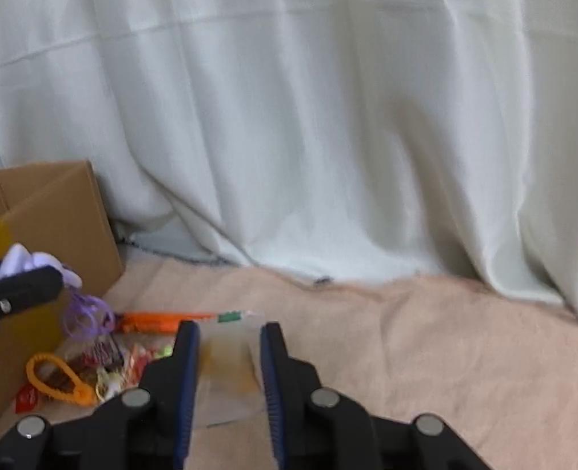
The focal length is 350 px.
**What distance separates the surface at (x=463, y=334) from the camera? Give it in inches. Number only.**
12.0

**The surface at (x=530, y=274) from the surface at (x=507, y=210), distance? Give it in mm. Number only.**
111

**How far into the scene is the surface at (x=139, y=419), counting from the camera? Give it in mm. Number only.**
67

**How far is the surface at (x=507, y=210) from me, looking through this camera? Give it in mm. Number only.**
293

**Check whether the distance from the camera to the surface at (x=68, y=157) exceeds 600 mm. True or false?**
False

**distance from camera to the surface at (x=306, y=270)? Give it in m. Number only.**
0.411

